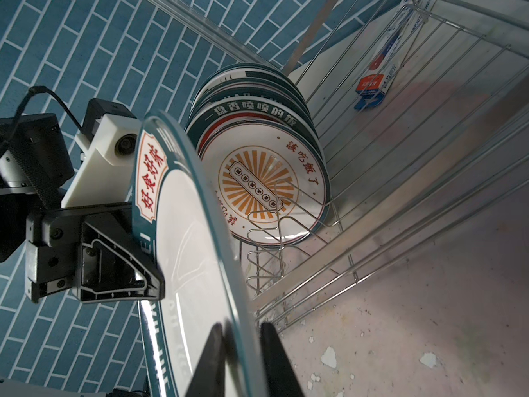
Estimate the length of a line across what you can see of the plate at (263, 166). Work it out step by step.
Actual span ≈ 16.0 cm
Opposite edges: (243, 119), (296, 242)
Apparent span = √((296 − 243)² + (242 − 119)²) = 134 px
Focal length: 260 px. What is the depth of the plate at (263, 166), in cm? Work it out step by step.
Distance = focal length × actual span ÷ apparent span = 260 × 16.0 ÷ 134 = 31.0 cm
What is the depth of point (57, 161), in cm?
23.1
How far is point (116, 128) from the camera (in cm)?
17.7
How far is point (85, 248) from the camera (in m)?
0.188
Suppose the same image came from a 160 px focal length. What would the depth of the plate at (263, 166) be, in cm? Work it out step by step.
Distance = focal length × actual span ÷ apparent span = 160 × 16.0 ÷ 134 = 19.1 cm
